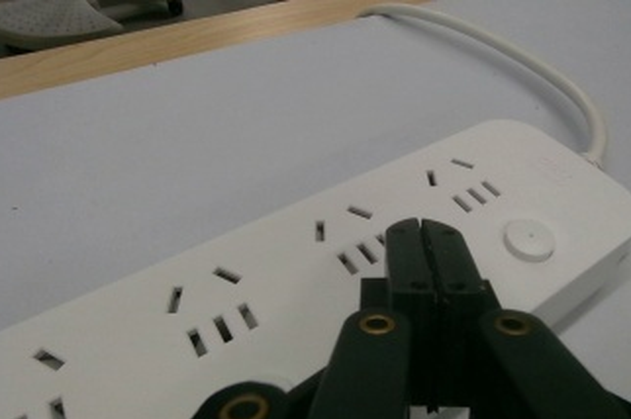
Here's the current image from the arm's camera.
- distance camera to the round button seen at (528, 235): 123 mm
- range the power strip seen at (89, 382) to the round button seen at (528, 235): 116 mm
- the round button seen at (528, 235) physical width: 15 mm
